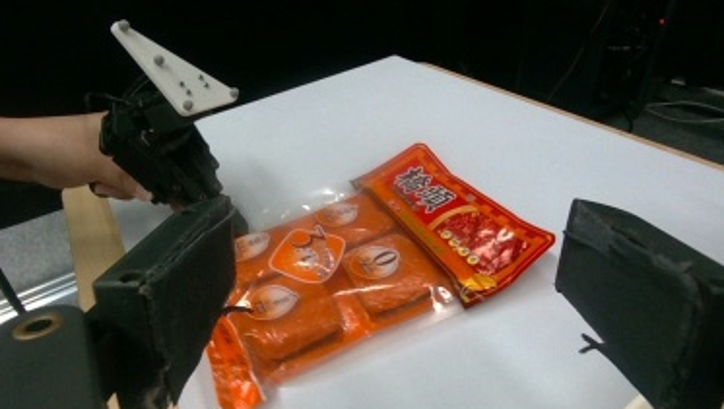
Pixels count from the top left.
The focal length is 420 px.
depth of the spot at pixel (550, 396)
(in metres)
0.247 m
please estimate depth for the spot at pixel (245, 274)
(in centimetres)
33.9 cm
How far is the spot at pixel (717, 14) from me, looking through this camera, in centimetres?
172.5 cm
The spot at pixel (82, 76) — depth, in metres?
1.094 m
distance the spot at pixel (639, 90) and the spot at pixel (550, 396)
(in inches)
66.3 in
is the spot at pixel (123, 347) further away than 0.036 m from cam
yes
